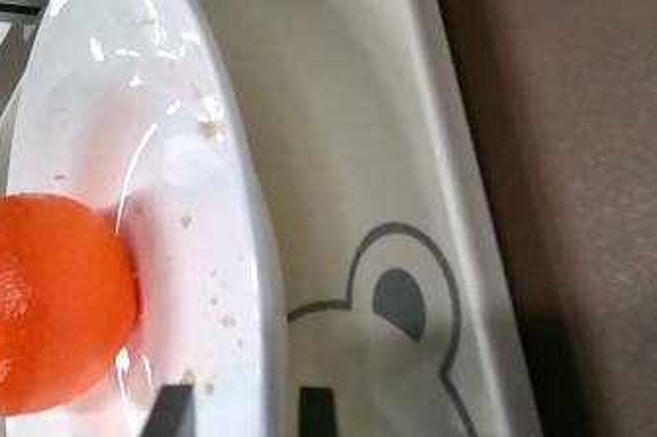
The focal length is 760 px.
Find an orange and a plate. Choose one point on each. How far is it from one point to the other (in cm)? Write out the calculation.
Orange: pixel (28, 306), depth ≈ 23.4 cm
Plate: pixel (124, 126), depth ≈ 25.9 cm
Offset across the image ≈ 6.2 cm
Depth offset = 25.9 − 23.4 = 2.5 cm
Straight-line distance = √(offset across the image² + depth offset²) = √(6.2² + 2.5²) = 6.7 cm
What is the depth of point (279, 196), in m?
0.201
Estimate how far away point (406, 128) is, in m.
0.160
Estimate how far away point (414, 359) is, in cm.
15.6
